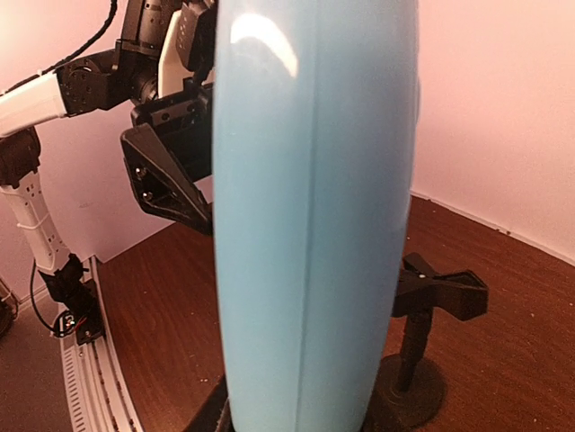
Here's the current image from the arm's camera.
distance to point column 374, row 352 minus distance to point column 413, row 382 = -27.6 centimetres.
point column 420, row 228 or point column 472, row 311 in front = Point column 472, row 311.
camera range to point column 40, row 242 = 40.2 centimetres.
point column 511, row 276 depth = 42.7 centimetres.
